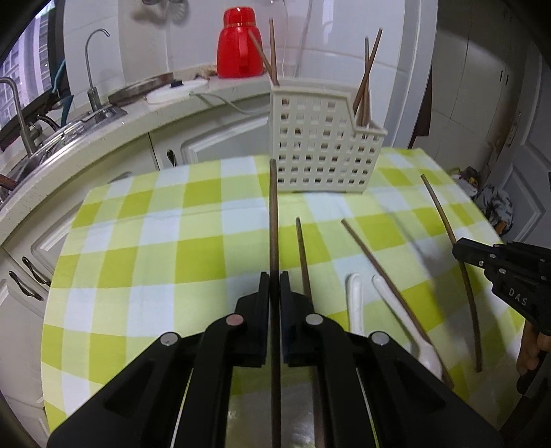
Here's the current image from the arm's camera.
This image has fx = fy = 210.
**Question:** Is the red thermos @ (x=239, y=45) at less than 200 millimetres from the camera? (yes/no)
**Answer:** No

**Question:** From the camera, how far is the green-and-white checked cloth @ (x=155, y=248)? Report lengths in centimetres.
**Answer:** About 22.7 centimetres

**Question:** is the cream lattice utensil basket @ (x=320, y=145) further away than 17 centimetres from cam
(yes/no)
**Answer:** Yes

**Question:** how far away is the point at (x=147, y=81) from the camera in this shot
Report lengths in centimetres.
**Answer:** About 43.0 centimetres

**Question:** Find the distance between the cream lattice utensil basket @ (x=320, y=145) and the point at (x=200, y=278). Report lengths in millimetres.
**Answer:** About 203 millimetres

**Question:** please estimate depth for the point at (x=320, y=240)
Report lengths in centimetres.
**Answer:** About 24.4 centimetres

